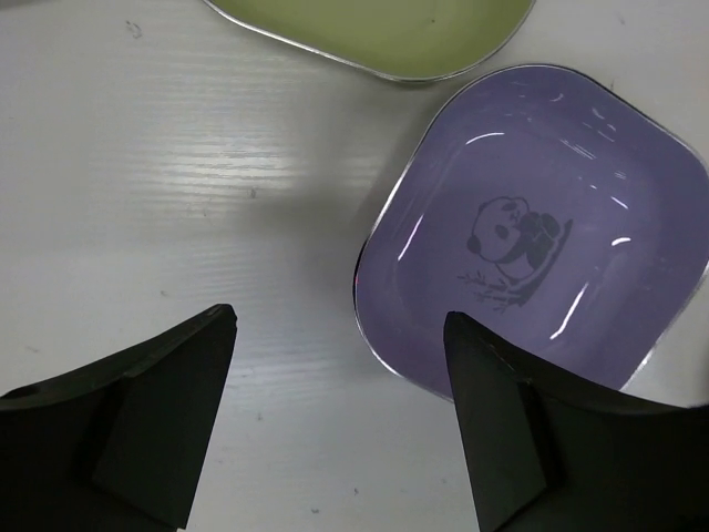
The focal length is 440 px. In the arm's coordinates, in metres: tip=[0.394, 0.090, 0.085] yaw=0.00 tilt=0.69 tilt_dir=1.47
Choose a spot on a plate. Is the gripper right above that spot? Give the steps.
Plate: at (545, 215)
Where the gripper would land: (332, 277)
Gap right in the picture ~ 0.106 m
Gap up in the picture ~ 0.031 m
Picture right, in the arm's axes = (cos(yaw), sin(yaw)) = (cos(0.00), sin(0.00)) = (1.000, 0.000)
Picture up, in the arm's axes = (-sin(yaw), cos(yaw)) = (0.000, 1.000)
Move = gap right * picture right + gap up * picture up = 0.106 * (1.000, 0.000) + 0.031 * (0.000, 1.000) = (0.106, 0.031) m
Target = tip + move = (0.394, 0.090) + (0.106, 0.031) = (0.500, 0.121) m
Distance to move = sqrt(0.106**2 + 0.031**2) = 0.110 m
Lined up (within 0.02 m)? 0.110 >= 0.02, so no
